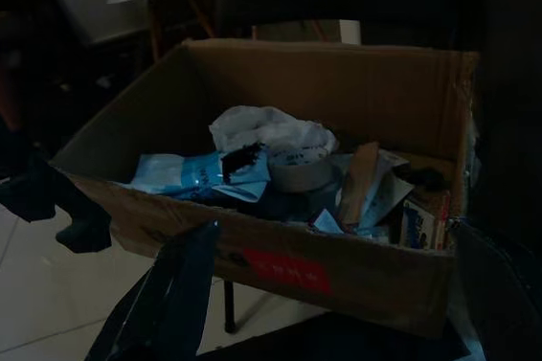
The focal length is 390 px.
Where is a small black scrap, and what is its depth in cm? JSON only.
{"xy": [243, 157], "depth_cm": 50.3}
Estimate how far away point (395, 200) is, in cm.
54.6
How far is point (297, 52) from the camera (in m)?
0.594
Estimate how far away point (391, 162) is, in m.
0.585
